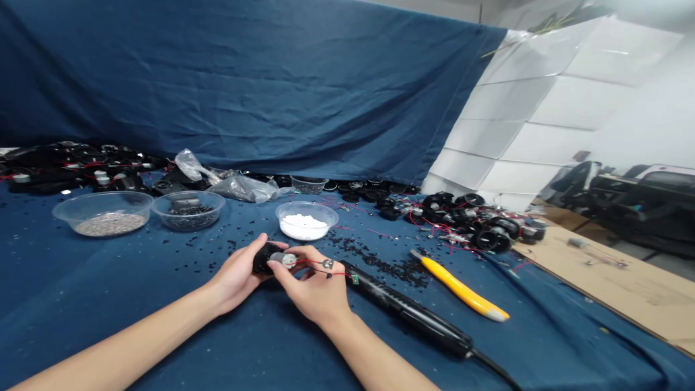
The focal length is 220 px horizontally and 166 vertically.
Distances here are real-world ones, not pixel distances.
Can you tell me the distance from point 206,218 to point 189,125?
0.362 meters

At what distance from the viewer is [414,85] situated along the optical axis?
0.646 metres

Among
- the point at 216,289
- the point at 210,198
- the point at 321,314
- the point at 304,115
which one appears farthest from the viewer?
the point at 304,115

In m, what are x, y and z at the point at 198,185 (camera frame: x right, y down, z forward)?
(-0.453, -0.042, 0.580)

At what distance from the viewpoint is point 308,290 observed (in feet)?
0.838

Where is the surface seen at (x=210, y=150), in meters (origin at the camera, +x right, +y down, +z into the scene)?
(-0.403, -0.179, 0.564)

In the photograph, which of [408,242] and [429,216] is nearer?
[408,242]

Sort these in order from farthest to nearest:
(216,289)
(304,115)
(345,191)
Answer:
(345,191)
(304,115)
(216,289)

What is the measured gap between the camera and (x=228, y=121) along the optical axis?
1.765ft

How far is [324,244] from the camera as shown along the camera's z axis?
1.509ft

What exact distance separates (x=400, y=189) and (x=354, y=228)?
0.425 m

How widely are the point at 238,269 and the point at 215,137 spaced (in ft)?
1.725

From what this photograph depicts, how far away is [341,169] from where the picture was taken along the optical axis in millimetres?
752

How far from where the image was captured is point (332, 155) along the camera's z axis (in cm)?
73.9

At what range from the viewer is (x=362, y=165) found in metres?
0.771

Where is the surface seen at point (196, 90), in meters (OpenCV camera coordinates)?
(-0.386, -0.363, 0.474)

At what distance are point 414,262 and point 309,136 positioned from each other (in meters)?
0.505

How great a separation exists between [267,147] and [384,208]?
42.8 cm

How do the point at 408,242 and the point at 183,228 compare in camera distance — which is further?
the point at 408,242

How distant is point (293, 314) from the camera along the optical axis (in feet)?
0.968

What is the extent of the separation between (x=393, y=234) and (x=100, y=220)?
636 millimetres

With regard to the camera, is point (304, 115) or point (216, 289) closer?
point (216, 289)

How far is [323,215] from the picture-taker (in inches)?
20.21
